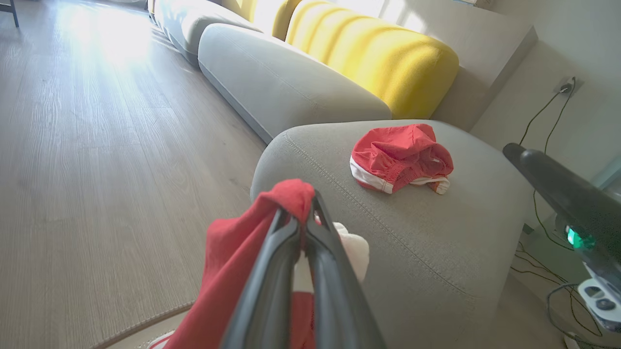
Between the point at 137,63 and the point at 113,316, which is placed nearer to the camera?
the point at 113,316

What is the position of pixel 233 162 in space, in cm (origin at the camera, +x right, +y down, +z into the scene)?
(-29.1, -1.8, 91.1)

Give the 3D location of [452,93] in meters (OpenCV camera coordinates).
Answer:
(0.725, -0.373, 1.184)

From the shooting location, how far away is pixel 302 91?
848 millimetres

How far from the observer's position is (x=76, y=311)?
41.3cm

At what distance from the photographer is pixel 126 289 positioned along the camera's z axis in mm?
471

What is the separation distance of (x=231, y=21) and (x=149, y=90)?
0.741 m

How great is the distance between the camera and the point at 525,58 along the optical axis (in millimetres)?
1141

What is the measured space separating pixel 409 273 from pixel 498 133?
4.189 feet

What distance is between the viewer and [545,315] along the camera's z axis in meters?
0.796

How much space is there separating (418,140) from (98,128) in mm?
1035

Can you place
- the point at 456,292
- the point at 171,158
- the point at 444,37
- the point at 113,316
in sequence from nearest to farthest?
the point at 456,292
the point at 113,316
the point at 171,158
the point at 444,37

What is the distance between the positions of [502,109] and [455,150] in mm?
792

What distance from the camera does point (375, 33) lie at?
1.178m

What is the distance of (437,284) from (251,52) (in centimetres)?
109.9

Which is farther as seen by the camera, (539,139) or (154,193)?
(539,139)

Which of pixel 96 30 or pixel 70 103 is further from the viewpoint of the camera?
pixel 96 30

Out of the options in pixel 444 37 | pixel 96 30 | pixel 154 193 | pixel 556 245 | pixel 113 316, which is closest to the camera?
pixel 113 316

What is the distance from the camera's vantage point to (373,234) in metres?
0.398

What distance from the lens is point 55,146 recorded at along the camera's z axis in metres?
0.702

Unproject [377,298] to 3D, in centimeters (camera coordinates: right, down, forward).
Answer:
(11.2, 21.5, 38.3)

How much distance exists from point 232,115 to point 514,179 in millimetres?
1192

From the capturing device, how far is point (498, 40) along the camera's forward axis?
103.4 cm
